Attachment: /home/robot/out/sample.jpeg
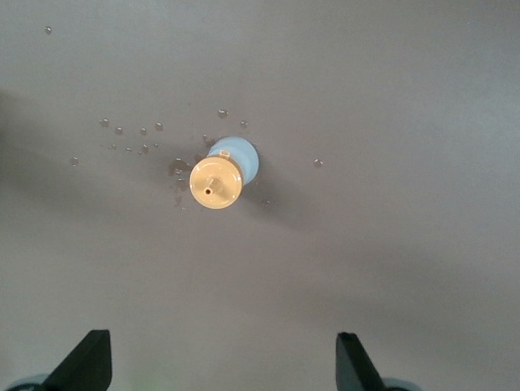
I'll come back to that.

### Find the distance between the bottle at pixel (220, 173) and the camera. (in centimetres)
Approx. 37.9 centimetres

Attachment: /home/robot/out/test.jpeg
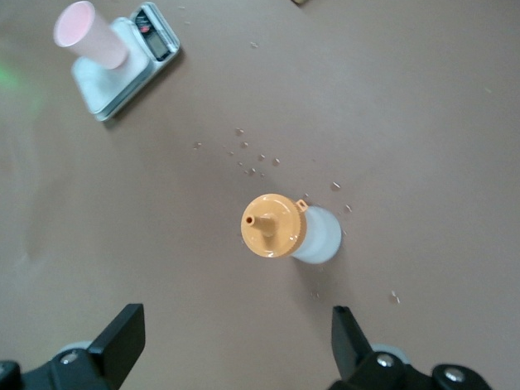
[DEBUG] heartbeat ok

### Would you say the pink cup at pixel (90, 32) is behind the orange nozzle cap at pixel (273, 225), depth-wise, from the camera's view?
Yep

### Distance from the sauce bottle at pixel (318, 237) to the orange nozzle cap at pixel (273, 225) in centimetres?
Approx. 7.3 centimetres

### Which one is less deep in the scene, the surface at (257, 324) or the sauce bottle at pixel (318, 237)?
The sauce bottle at pixel (318, 237)

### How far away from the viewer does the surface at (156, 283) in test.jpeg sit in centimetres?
Approx. 48.8 centimetres

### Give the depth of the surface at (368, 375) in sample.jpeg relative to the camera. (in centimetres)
Approx. 11.6 centimetres

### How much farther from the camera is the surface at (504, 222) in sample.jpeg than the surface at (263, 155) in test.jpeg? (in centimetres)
7.3 centimetres

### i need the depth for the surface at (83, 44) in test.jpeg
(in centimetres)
Approx. 48.9 centimetres

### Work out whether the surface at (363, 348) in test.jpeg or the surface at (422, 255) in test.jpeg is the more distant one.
The surface at (422, 255) in test.jpeg

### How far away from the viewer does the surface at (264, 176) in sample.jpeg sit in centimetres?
Approx. 54.1 centimetres

